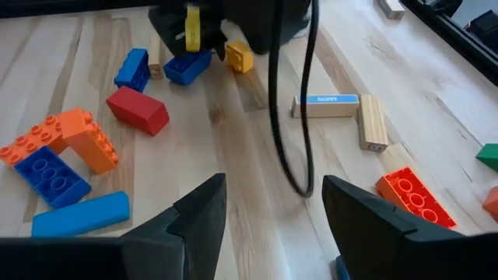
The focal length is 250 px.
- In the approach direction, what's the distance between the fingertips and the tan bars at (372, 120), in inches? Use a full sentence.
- The axial distance from the jaws to the tan bars at (372, 120) is 7.3 in.
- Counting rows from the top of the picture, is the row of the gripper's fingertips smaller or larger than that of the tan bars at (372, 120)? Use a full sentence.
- The row number is larger for the gripper's fingertips.
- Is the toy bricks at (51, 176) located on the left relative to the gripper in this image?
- Yes
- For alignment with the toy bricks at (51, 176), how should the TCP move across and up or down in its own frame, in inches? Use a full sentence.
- It's 8.1 in to the left and 2.3 in down in the gripper's frame.
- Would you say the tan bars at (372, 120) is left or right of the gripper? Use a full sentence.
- To line up with the tan bars at (372, 120), the gripper must shift right.
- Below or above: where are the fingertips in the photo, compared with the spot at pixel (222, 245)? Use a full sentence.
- In the photo, the fingertips are above the spot at pixel (222, 245).
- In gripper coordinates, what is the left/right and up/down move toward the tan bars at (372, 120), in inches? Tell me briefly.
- It's 5.0 in to the right and 1.0 in down.
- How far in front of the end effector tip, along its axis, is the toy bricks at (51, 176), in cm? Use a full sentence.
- Along the tool axis, the toy bricks at (51, 176) sits beyond the tool tip by 11.6 cm.
